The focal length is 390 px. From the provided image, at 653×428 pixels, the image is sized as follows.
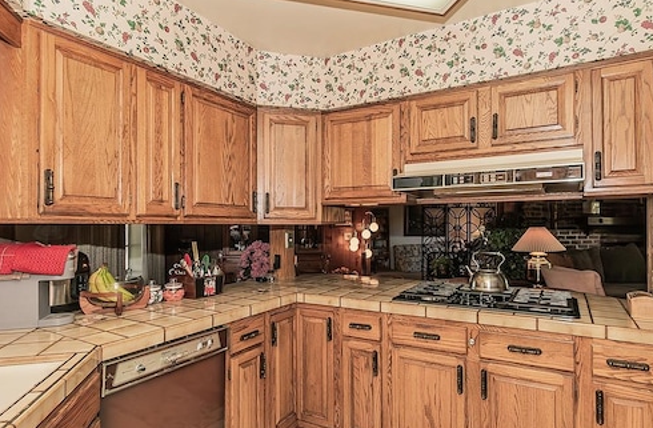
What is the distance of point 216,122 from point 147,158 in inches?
21.9

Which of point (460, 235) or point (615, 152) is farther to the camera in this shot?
point (460, 235)

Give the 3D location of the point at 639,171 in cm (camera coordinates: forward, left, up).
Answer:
(185, -150, 20)

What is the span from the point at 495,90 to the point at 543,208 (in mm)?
3390

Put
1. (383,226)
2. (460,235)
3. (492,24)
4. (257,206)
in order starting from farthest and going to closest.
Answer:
(383,226) > (460,235) > (257,206) > (492,24)

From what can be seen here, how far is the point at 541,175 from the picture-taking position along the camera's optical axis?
189 centimetres

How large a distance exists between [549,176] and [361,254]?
199 inches

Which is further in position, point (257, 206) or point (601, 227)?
point (601, 227)

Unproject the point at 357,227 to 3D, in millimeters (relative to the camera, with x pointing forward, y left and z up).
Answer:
(6401, -517, -226)

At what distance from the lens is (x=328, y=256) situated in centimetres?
674

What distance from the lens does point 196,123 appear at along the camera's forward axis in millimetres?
2302

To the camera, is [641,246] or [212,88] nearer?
[212,88]

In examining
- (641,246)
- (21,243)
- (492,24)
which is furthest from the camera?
(641,246)

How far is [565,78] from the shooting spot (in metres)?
2.05

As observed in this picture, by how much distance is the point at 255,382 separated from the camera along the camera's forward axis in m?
2.18

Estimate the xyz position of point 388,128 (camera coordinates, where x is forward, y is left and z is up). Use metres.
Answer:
(2.60, -0.41, 0.56)

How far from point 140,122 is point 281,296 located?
4.02 feet

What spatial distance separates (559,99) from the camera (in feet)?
6.77

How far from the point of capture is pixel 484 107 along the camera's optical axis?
2264 mm

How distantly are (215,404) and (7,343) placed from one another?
35.8 inches

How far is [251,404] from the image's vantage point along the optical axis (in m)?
2.15

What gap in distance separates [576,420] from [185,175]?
2.30 meters

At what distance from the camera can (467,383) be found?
6.46 feet
